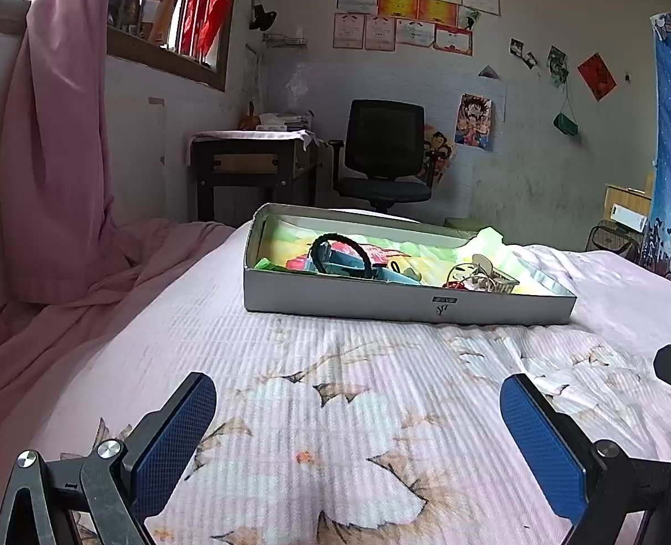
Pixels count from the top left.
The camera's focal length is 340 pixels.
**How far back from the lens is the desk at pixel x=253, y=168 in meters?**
1.129

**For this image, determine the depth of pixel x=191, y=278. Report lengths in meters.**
0.350

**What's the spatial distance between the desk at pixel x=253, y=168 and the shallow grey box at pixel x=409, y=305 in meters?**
0.996

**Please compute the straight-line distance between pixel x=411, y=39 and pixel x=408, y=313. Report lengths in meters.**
2.305

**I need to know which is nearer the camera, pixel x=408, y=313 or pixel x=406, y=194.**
pixel x=408, y=313

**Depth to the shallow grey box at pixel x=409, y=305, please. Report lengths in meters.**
0.279

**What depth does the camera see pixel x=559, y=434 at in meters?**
0.066

